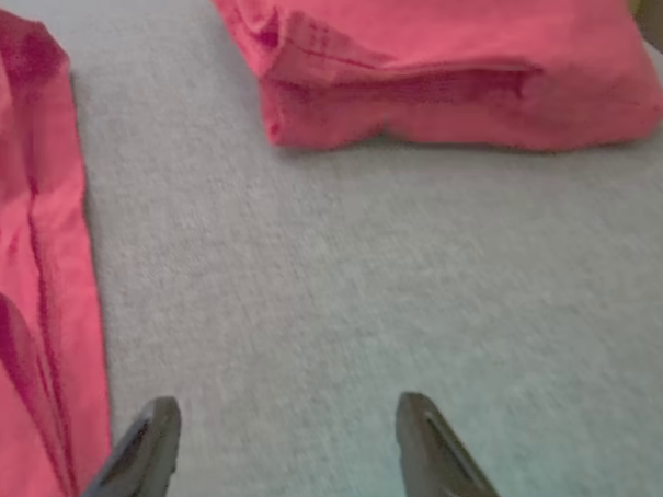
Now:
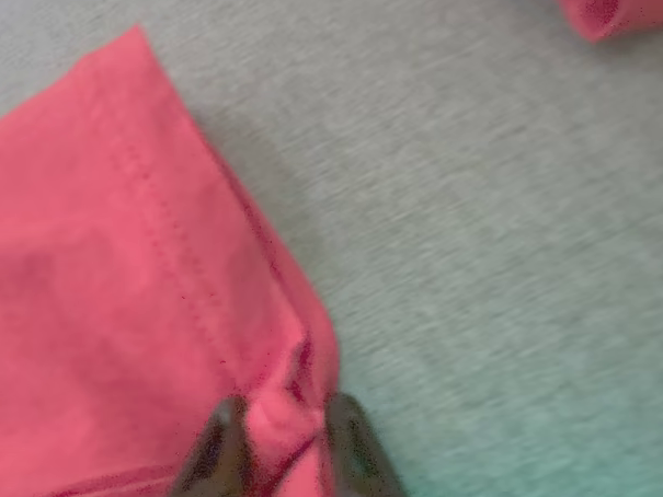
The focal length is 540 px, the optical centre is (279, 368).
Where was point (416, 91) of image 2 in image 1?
[178, 146]
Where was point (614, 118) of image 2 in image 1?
[269, 187]
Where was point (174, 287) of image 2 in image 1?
out of view
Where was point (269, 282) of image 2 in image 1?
[40, 217]
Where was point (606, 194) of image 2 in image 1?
[245, 221]
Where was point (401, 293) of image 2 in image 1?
[116, 243]
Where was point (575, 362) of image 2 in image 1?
[189, 296]
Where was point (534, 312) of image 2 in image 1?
[180, 268]
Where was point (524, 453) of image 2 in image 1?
[141, 332]
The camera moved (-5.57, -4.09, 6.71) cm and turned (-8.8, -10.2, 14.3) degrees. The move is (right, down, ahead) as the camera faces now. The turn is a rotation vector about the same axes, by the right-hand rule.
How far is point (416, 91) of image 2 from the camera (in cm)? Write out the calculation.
In image 1: (178, 146)
Lens distortion: small
With the camera's turn undone = (178, 146) rotated by (8.8, 10.2, -14.3) degrees = (206, 73)
Disparity in x = 206 − 416 = -210 px
Pixels from centre = 206 − 279 = -73 px
Depth = (focal length × move right − pixels from centre × move ahead) / disparity = (540 × (-5.57) − (-73) × 6.71) / (-210) = (-3007.8 − (-489.83)) / (-210) = -2517.97 / (-210) = 12.0 cm
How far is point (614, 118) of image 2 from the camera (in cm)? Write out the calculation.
In image 1: (269, 187)
Lens distortion: small
With the camera's turn undone = (269, 187) rotated by (8.8, 10.2, -14.3) degrees = (309, 85)
Disparity in x = 309 − 614 = -305 px
Pixels from centre = 309 − 279 = 30 px
Depth = (focal length × move right − pixels from centre × move ahead) / disparity = (540 × (-5.57) − 30 × 6.71) / (-305) = (-3007.8 − 201.3) / (-305) = -3209.1 / (-305) = 10.5 cm
